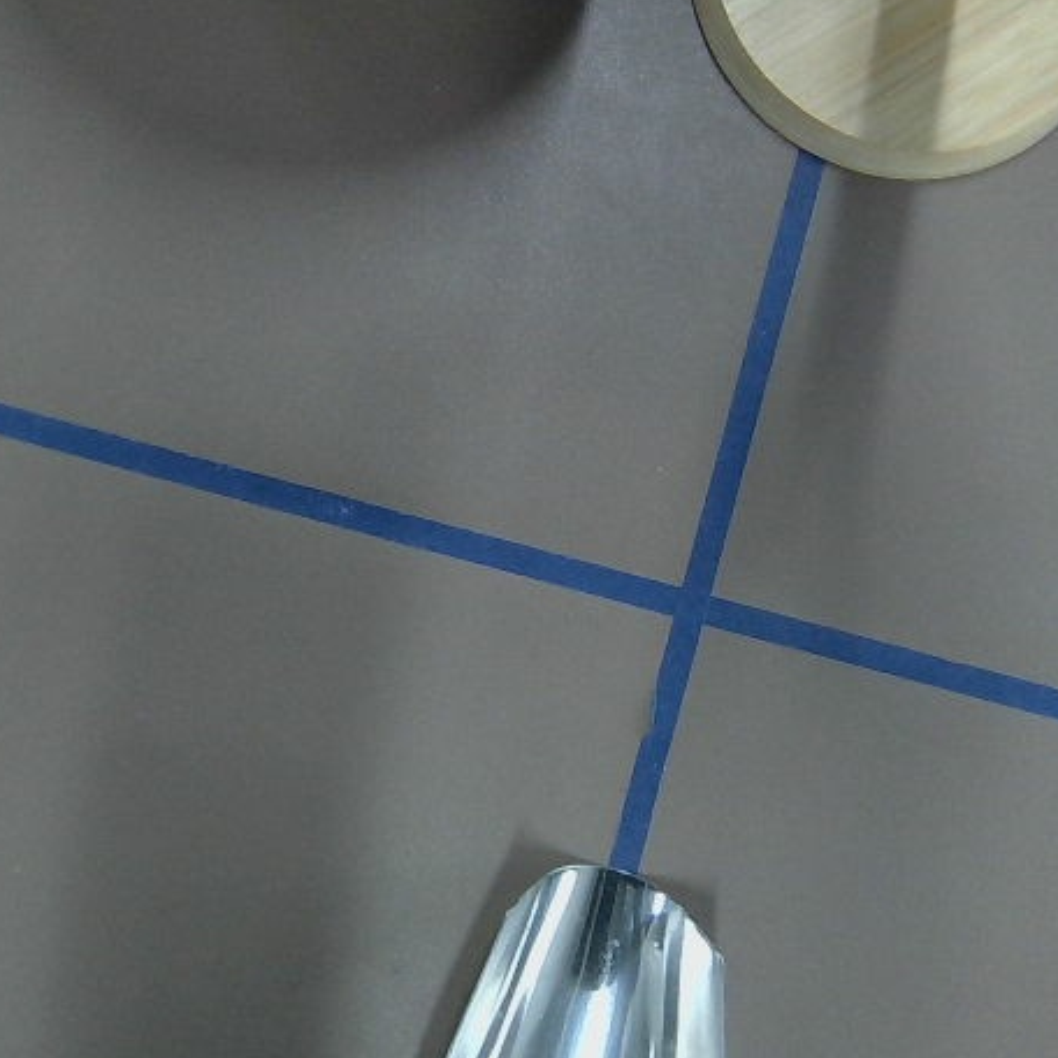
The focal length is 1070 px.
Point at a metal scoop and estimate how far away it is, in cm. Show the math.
Pixel: (599, 1001)
Opposite edges: (479, 980), (720, 980)
Apparent span = 720 - 479 = 241 px
Real span ~ 7.6 cm
Depth = focal length * real span / apparent span = 1070 * 7.6 / 241 = 33.7 cm
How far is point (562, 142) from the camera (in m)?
0.360
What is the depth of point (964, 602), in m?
0.361
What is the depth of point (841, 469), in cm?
36.1
